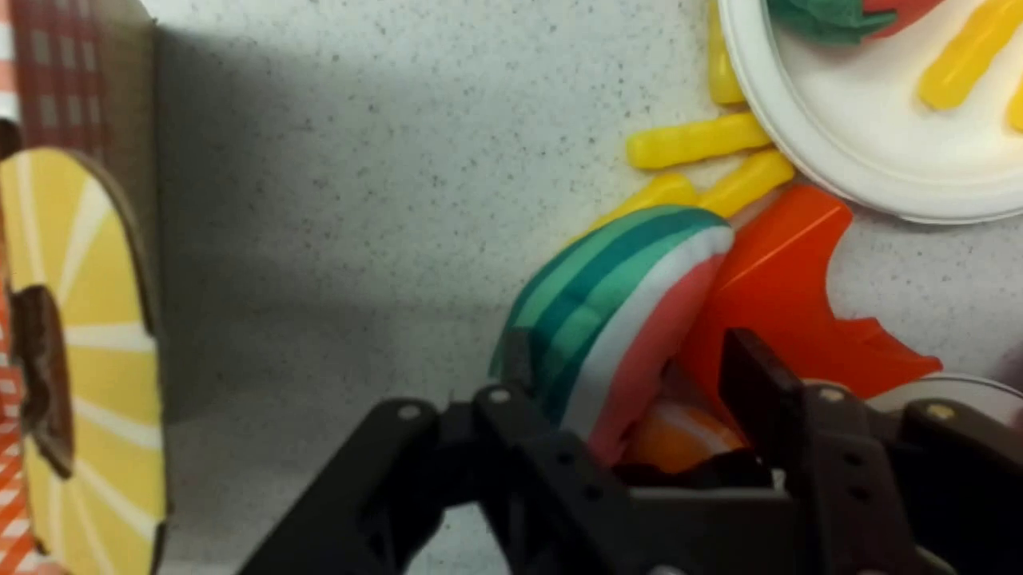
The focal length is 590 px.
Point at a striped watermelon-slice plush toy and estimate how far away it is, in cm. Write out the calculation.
Location: (614, 295)
Edge pixels: (535, 274), (679, 347)
Span in the image = √((679 - 535)² + (347 - 274)²) = 161 px
Actual span ≈ 4.6 cm
Depth = focal length × actual span / span in the image = 590 × 4.6 / 161 = 16.9 cm
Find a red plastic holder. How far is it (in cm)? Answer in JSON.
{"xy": [783, 295], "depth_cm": 17.4}
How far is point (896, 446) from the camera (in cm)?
11.5
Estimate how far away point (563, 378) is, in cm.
15.8
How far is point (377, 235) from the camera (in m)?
0.203
